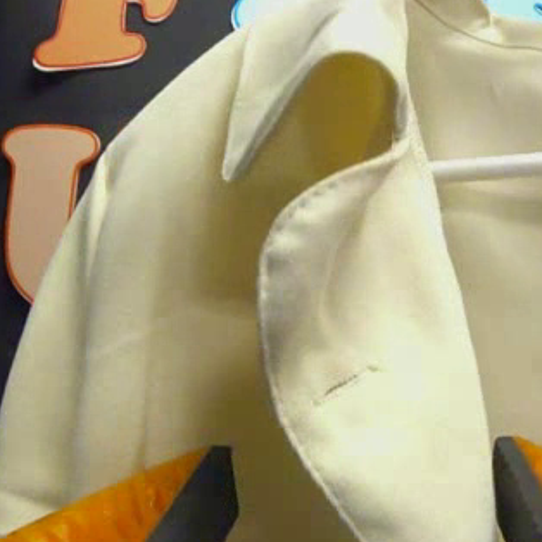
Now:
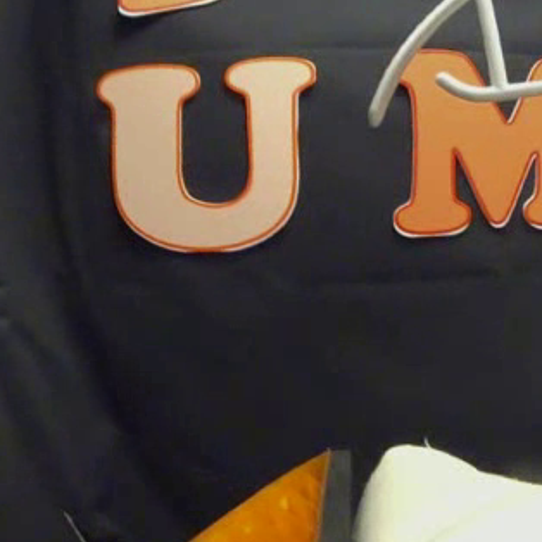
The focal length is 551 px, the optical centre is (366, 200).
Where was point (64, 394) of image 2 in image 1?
out of view
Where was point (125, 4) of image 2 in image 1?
[40, 58]
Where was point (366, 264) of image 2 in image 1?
hidden
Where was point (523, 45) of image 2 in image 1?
hidden
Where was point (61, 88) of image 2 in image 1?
out of view
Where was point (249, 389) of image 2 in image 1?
hidden
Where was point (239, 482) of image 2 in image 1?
out of view
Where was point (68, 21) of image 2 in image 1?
out of view
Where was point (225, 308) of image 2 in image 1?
hidden
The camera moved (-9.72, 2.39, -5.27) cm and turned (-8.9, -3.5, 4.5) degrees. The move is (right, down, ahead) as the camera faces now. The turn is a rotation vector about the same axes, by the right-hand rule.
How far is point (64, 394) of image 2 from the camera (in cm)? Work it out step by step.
Same point in image 1: out of view, so can't triangulate
Depth by eye ~ 72.5 cm
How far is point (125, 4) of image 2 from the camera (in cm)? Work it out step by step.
Same point in image 1: (40, 58)
Lens distortion: too large to triangulate
Depth by eye ~ 75.5 cm
